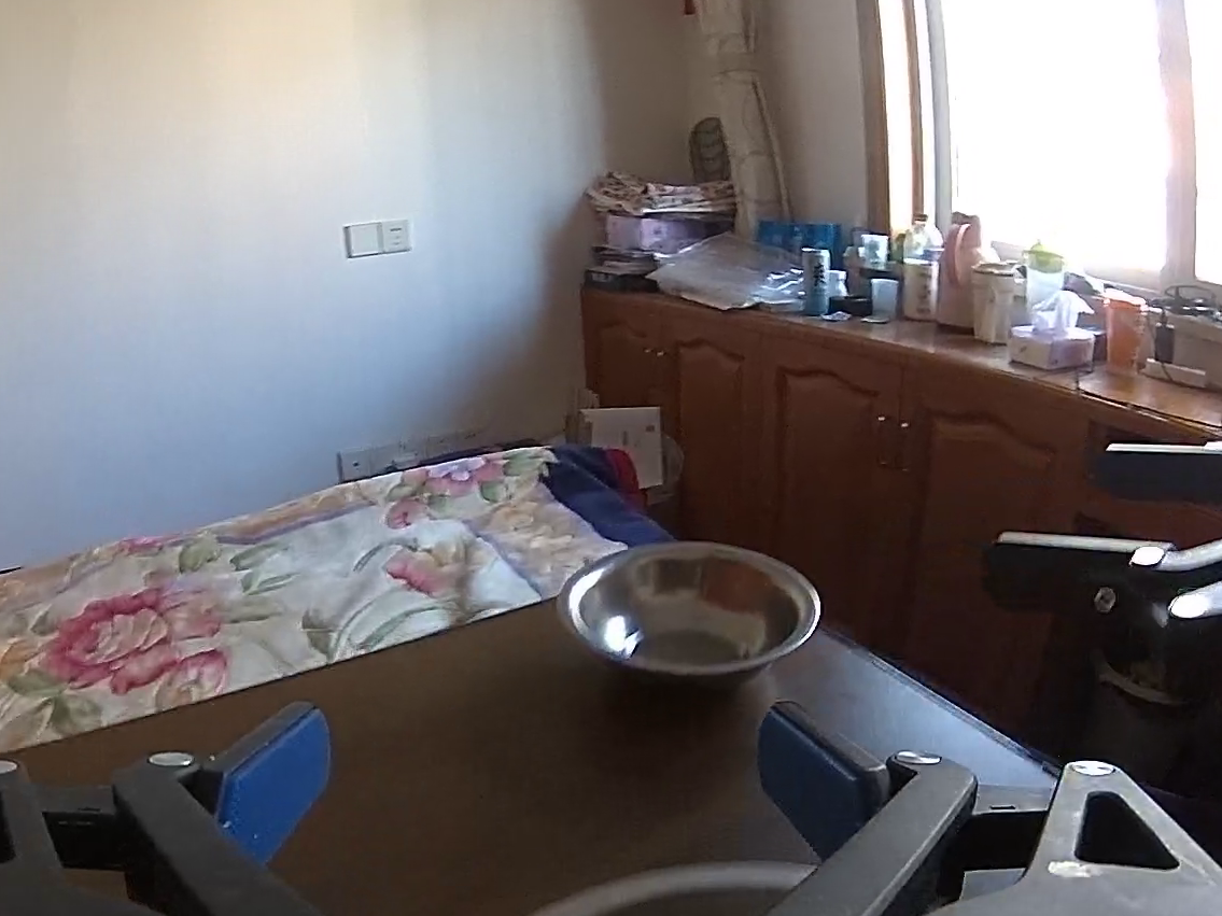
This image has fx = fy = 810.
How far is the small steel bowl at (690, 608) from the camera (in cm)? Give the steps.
Real size: about 12.9 cm
Opposite edges: (559, 611), (820, 611)
Apparent size = 820 - 559 = 261 px
Distance = focal length * real size / apparent size = 810 * 12.9 / 261 = 40.0 cm
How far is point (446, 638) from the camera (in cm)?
44.3
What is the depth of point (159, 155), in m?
1.576
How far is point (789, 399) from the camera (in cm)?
156.2
